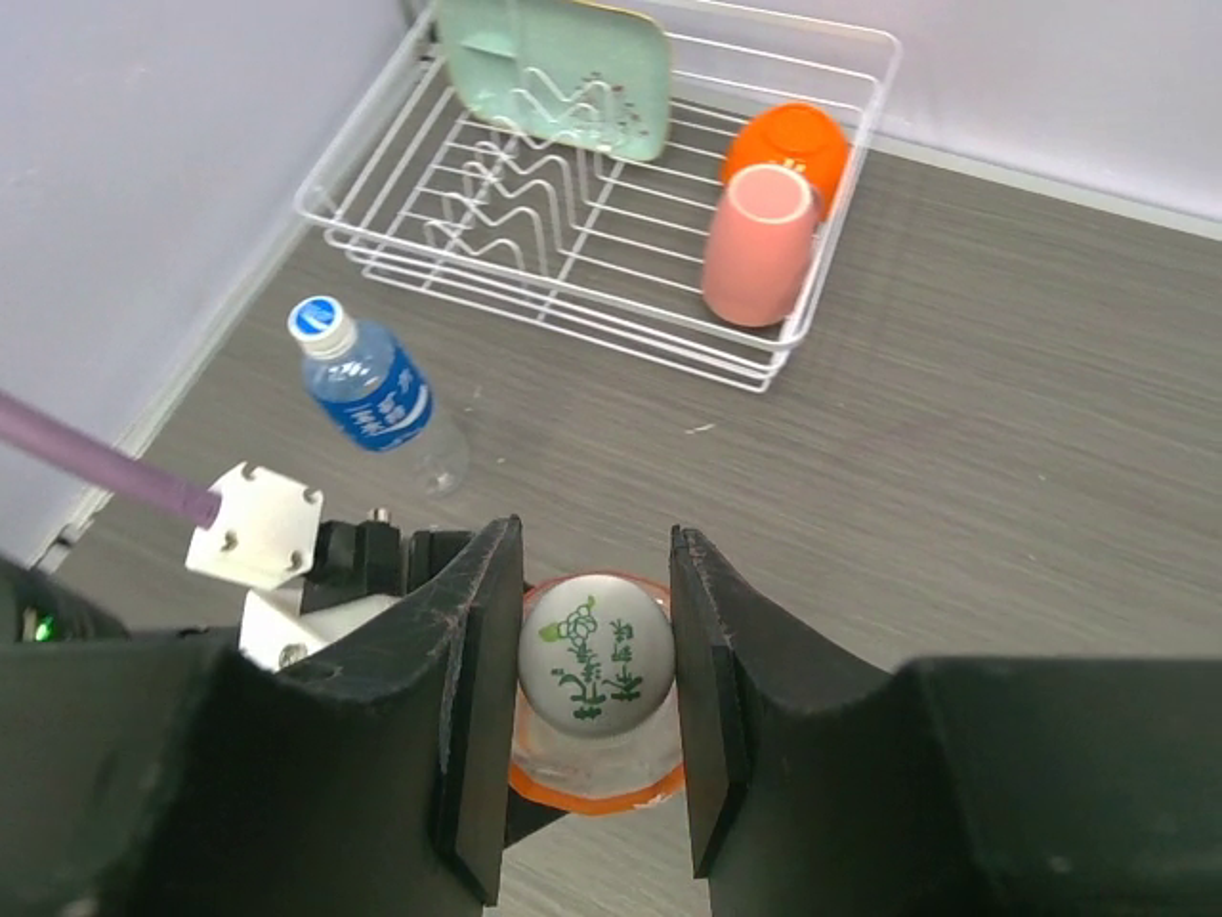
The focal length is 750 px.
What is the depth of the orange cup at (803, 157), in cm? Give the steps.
Physical span: about 9.3 cm
Edges: (739, 132), (842, 173)
Span in the image = sqrt((842 - 739)^2 + (173 - 132)^2) = 111 px
Depth = focal length * physical span / span in the image = 750 * 9.3 / 111 = 62.8 cm
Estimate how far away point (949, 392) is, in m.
0.585
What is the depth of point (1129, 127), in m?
0.608
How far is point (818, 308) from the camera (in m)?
0.626
